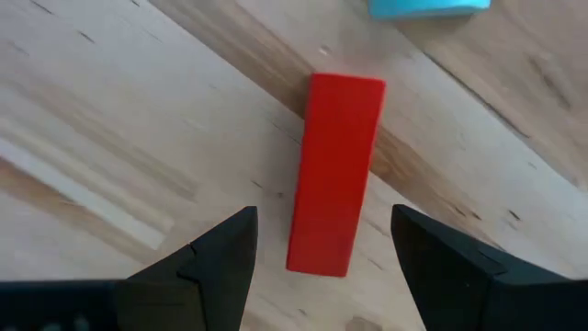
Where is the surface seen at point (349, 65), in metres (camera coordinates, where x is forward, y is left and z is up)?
(0.106, -0.018, 0.036)

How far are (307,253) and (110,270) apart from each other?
0.314 feet

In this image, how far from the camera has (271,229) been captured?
12.8cm

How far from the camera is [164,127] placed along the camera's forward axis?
0.380 feet

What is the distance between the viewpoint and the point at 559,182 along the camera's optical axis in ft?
0.381

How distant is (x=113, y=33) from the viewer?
0.106 meters

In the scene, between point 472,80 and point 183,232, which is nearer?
point 472,80

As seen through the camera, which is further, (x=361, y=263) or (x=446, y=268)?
(x=361, y=263)

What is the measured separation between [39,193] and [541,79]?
0.670ft

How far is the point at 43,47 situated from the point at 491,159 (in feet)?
0.569

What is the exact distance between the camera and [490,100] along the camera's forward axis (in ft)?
0.353

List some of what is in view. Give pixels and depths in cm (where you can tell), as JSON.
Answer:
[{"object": "red bar block", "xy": [335, 175], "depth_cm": 10.5}, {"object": "teal block", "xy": [427, 7]}]

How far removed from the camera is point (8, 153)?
4.81 inches

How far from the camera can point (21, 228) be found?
13.3 cm

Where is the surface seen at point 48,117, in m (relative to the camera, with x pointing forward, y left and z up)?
(0.116, 0.100, 0.020)

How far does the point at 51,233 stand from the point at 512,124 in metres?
0.198

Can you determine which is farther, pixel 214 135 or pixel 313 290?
pixel 313 290

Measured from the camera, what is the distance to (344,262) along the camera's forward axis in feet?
0.380
